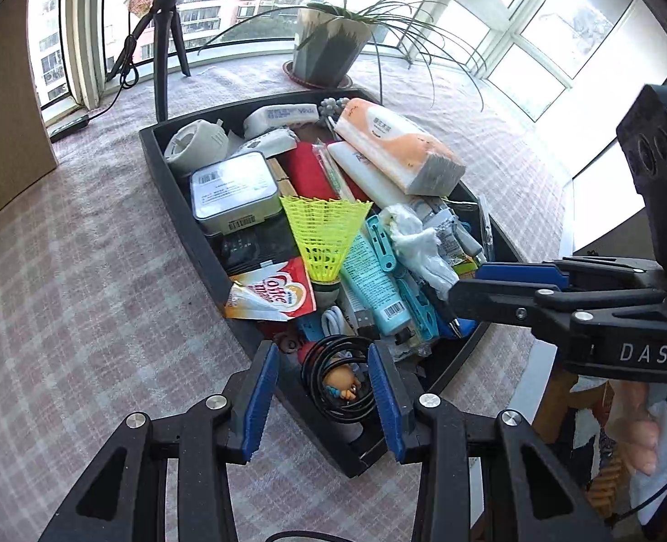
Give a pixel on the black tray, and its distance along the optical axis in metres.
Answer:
(179, 193), 0.188 metres

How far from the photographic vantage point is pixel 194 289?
208 millimetres

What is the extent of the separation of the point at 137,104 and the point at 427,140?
0.392m

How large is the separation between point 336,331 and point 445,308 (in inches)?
3.53

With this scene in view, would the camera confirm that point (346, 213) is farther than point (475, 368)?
No

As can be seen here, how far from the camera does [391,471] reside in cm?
19.3

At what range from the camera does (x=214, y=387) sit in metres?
0.181

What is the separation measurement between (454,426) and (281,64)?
584mm

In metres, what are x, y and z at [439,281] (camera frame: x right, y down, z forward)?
(0.075, 0.007, 0.188)

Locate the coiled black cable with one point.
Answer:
[329,380]

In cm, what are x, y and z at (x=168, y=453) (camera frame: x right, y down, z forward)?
(-4.9, 5.5, 6.0)

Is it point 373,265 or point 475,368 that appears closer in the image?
point 373,265

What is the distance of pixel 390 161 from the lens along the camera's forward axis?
21.8 centimetres

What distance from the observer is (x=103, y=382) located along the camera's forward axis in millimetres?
147

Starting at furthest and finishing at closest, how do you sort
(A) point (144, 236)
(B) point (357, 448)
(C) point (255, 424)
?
(A) point (144, 236) → (B) point (357, 448) → (C) point (255, 424)

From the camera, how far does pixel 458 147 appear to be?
48.4 centimetres

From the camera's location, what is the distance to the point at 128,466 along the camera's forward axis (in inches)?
1.67

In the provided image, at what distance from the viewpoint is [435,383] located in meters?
0.193

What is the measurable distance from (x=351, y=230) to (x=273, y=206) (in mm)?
63
